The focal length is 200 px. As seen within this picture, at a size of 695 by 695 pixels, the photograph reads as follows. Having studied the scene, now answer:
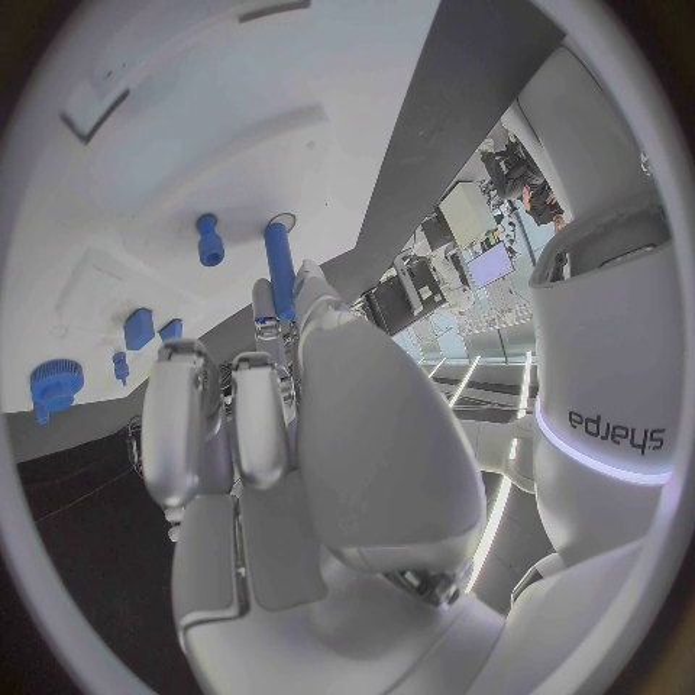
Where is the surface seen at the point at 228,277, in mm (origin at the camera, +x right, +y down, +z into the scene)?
(-94, -46, 141)

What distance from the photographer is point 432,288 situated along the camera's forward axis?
129.6 centimetres

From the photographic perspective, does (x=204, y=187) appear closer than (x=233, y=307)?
Yes

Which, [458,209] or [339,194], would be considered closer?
[339,194]

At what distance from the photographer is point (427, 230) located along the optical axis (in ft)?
7.08

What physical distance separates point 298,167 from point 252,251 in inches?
2.54

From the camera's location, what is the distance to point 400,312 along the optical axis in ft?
4.22

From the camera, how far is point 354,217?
6.97 inches

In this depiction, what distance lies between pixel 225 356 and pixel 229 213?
33.7 cm

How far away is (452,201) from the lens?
185.1 cm

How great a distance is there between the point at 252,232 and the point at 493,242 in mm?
2975

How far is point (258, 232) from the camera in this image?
0.385 ft

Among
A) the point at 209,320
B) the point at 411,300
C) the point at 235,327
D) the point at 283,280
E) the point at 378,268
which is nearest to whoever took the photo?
the point at 283,280

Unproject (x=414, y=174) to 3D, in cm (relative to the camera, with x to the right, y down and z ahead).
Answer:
(7.0, -13.4, 15.4)

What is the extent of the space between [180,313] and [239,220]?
9.5cm

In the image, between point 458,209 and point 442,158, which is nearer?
point 442,158

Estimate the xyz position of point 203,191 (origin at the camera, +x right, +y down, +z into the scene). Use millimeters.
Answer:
(-66, -59, 67)

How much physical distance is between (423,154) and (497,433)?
1.375 feet

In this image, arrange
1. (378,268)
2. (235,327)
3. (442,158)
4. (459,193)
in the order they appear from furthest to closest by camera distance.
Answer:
1. (459,193)
2. (378,268)
3. (235,327)
4. (442,158)

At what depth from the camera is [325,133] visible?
8.0 cm

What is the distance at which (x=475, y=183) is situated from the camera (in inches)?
68.83

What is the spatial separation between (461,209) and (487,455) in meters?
2.36

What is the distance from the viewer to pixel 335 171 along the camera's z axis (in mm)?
109
